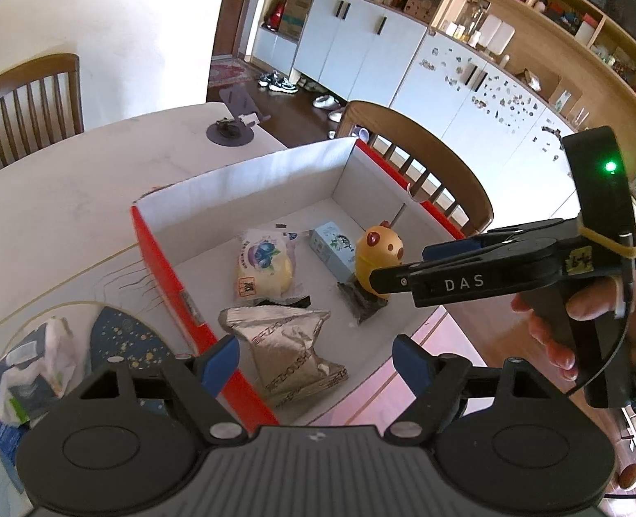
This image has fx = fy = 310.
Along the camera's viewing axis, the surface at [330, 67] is 203.1 cm out.
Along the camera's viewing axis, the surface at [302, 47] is 209.5 cm out.
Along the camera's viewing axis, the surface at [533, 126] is 125.8 cm out.
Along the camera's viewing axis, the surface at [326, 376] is 24.2 cm out.
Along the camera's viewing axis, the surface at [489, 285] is 14.2 cm out.
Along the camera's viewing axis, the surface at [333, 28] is 181.8 cm out.
